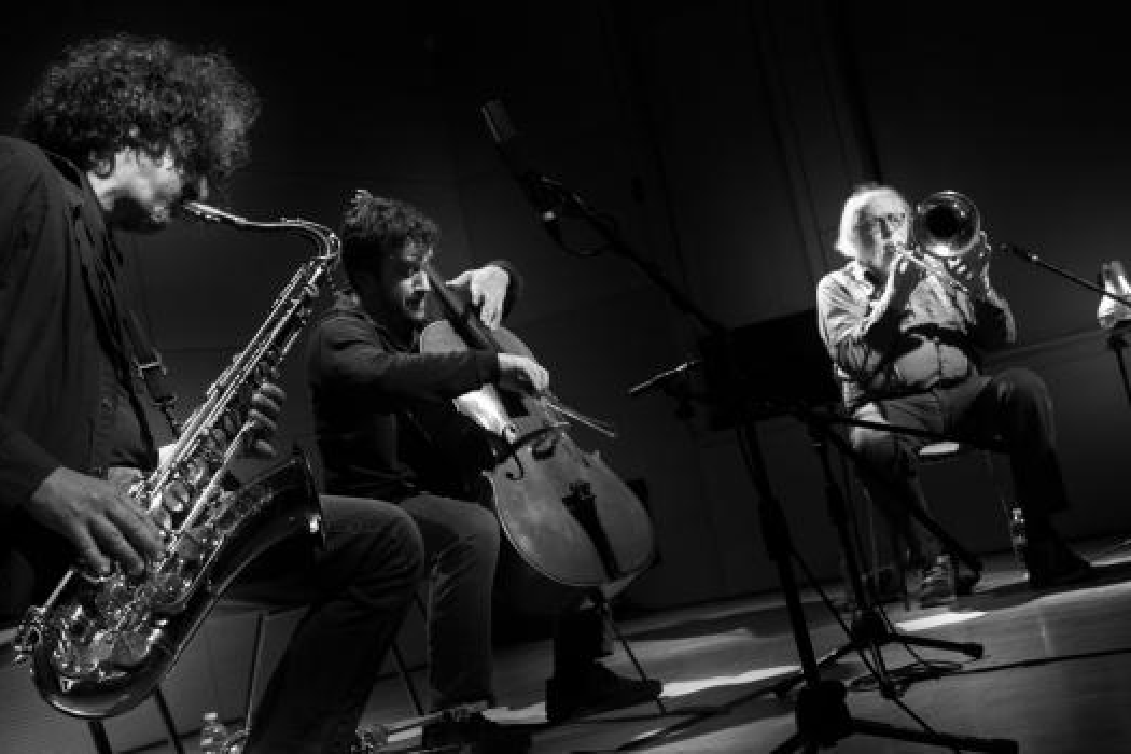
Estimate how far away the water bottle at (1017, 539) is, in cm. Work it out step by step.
Endpoints: (1017, 506), (1021, 570)
Real size ≈ 25.6 cm
Apparent size = √((1021 − 1017)² + (570 − 506)²) = 64 px
Focal length ≈ 1180 px
Distance = focal length × real size ÷ apparent size = 1180 × 25.6 ÷ 64 = 472.0 cm
